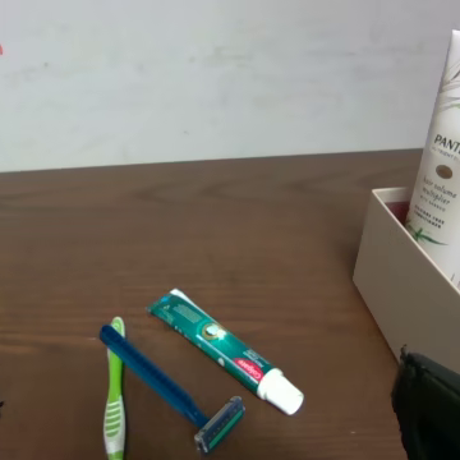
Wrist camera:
<question>An arm moving in from the image's right side grabs the first object it reaches horizontally. Which is it, the green toothbrush located at (115, 403) or the toothpaste tube located at (221, 352)?
[1] the toothpaste tube
[2] the green toothbrush</question>
<answer>[1]</answer>
<question>If the camera image is displayed rotated a half-turn, which side, right or left, would the green toothbrush located at (115, 403) be on relative to the toothpaste tube located at (221, 352)?
[1] left
[2] right</question>
<answer>[2]</answer>
